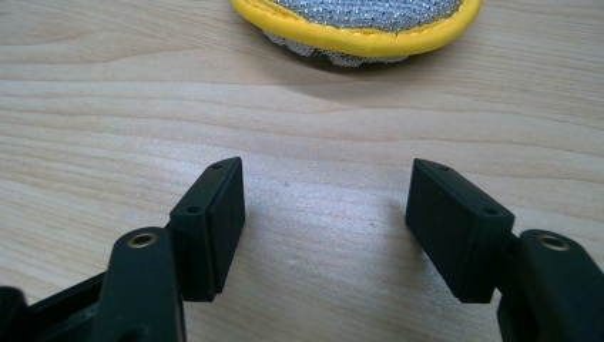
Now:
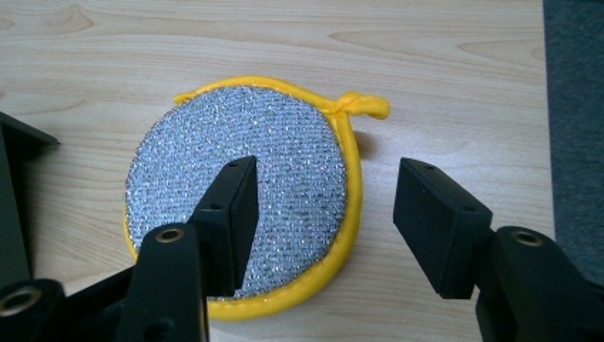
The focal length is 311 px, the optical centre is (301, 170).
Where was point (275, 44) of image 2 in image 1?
out of view
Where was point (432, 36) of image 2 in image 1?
out of view
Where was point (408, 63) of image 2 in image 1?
out of view
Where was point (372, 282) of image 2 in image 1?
[484, 75]
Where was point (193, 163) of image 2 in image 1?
out of view
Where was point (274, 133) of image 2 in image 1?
out of view
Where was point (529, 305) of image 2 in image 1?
on the gripper
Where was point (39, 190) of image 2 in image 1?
out of view
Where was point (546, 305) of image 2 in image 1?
on the gripper
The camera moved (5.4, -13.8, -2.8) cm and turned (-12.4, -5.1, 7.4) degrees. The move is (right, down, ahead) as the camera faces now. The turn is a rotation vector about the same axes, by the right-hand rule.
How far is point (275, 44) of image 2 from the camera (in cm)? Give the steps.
In image 1: out of view, so can't triangulate
Depth by eye: about 19.7 cm
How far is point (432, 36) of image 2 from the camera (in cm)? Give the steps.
In image 1: out of view, so can't triangulate
Depth by eye: about 18.4 cm
